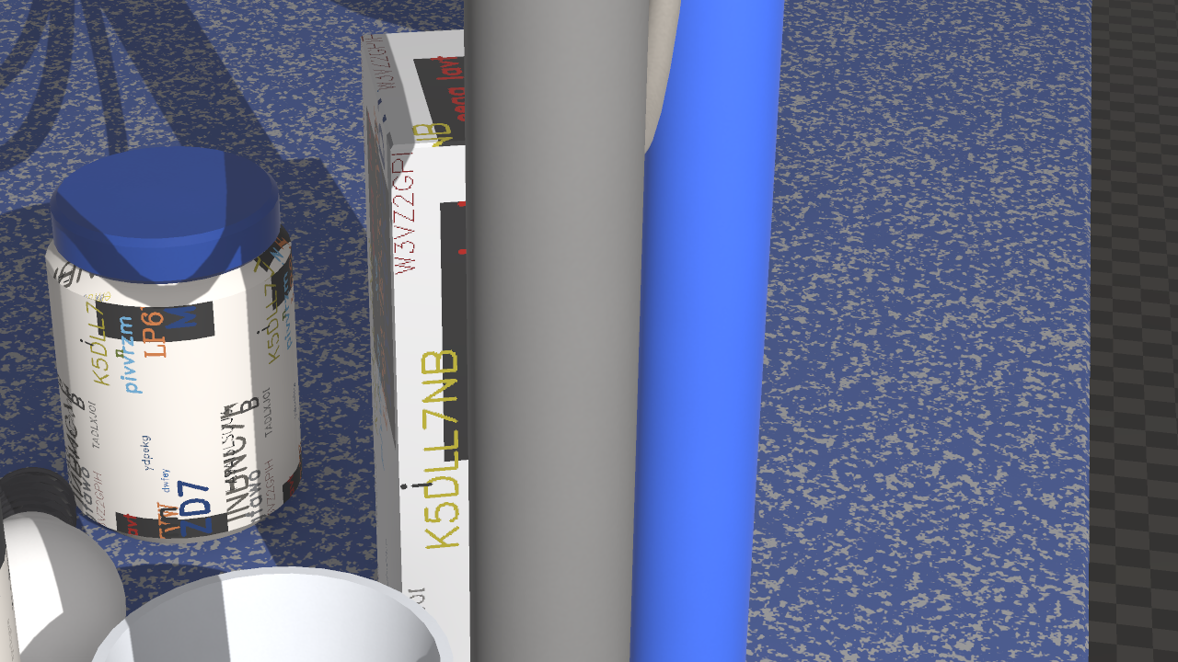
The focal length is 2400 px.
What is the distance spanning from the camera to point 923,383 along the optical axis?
846 millimetres

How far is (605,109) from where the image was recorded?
287 mm

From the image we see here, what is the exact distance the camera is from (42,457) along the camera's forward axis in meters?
0.795

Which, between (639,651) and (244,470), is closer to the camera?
(639,651)

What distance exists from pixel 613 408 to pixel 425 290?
0.262 metres

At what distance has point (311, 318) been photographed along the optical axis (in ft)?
2.891

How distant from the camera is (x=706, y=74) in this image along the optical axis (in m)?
0.490

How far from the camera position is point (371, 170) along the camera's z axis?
605mm

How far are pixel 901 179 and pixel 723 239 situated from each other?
0.497m

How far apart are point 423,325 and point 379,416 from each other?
72 mm

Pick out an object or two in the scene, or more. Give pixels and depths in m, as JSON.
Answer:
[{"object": "jar", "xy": [175, 343], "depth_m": 0.710}]

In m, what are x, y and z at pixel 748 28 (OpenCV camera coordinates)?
(0.032, -0.061, 0.486)

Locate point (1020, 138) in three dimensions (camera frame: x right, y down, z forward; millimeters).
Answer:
(185, -83, 1032)

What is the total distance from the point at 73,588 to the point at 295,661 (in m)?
0.091

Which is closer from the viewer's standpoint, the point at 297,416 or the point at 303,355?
the point at 297,416

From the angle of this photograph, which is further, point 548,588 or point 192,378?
point 192,378

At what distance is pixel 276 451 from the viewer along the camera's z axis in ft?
2.460

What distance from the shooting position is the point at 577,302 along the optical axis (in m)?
0.298
